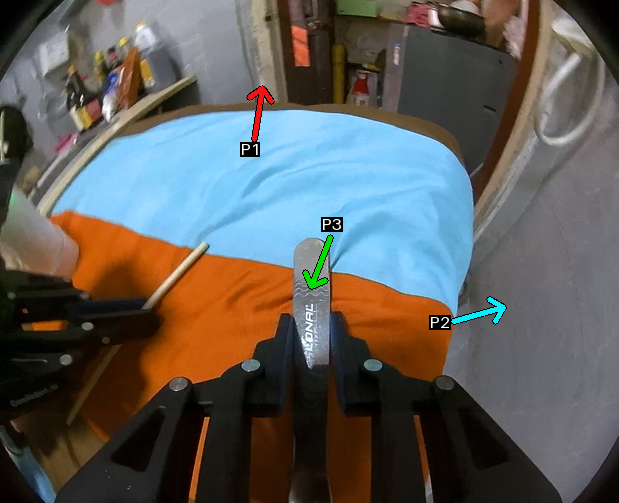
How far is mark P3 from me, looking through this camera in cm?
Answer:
12.6 centimetres
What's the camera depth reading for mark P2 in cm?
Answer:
57.6 centimetres
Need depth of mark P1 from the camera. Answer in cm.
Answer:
52.1 centimetres
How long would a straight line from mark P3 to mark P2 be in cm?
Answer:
80.2 centimetres
